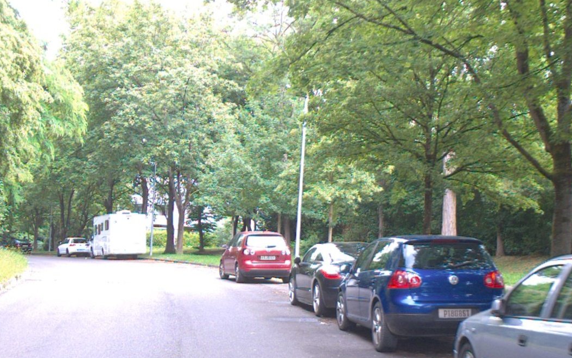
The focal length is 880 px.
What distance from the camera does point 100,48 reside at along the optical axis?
2013 inches

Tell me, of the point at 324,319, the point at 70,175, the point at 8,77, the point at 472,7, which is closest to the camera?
the point at 472,7

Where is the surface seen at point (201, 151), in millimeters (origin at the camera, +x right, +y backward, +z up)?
(-5504, -56805, 1672)

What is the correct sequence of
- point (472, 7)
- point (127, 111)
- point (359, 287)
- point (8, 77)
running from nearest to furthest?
point (472, 7) → point (359, 287) → point (8, 77) → point (127, 111)

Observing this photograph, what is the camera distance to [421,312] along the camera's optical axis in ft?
36.3

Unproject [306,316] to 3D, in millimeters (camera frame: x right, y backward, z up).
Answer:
(386, -16422, -2465)

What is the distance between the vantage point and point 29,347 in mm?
11529

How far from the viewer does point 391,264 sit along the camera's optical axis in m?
11.6

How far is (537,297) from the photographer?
22.1 ft

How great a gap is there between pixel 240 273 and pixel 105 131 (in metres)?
27.4

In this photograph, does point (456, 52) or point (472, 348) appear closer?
point (472, 348)

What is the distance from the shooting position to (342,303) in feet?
47.2

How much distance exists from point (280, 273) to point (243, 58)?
1466 inches

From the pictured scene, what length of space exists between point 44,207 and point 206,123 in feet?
79.5

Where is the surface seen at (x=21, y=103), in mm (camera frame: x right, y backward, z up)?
(-7886, -26129, 2148)

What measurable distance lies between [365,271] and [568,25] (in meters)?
4.61

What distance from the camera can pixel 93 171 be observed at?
5317 centimetres

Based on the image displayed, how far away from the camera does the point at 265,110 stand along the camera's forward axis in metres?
40.1

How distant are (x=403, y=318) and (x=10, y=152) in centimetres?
1987

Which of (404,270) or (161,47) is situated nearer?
(404,270)

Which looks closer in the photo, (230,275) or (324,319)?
(324,319)

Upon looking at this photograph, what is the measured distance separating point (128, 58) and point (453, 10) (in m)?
44.6

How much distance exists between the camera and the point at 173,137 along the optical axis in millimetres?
50307
